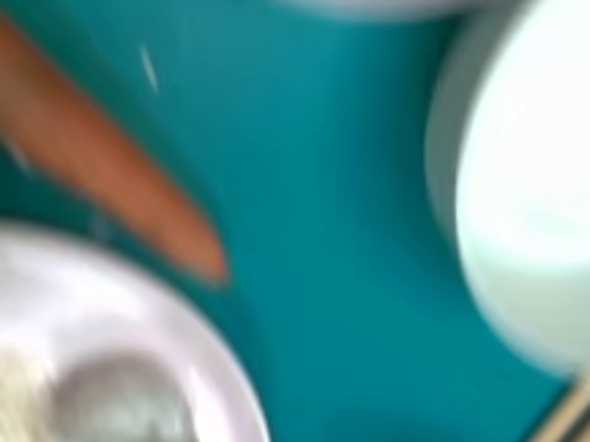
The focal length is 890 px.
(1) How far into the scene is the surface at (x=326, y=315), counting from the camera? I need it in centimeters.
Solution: 28.0
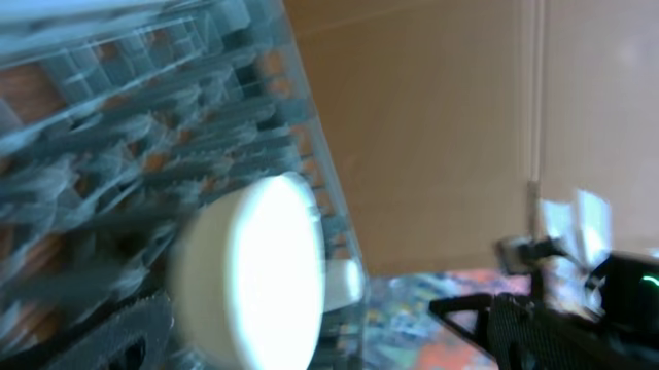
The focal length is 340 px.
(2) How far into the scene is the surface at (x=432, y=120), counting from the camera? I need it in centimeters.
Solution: 65.6
